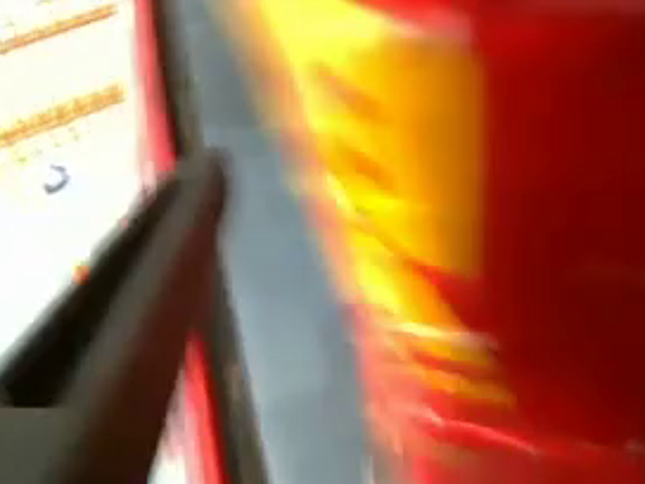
Along the viewing direction, how far away is the surface at (53,342) in mm? Reply in plain English.
Answer: About 93 mm from the camera.
Check whether the distance from the camera to the surface at (252,342) is below 400 mm. Yes or no?
Answer: yes
What depth does the camera see the surface at (171,81) at in mm? Reply in plain English.
Answer: Estimated at 257 mm.
What's the z-distance of the surface at (257,283) from the camera in mm? Reply in plain English.
Answer: I'd estimate 203 mm.
Guess how far the surface at (152,27) is from the lens. Answer in mm. Reply in plain English.
Answer: About 278 mm from the camera.
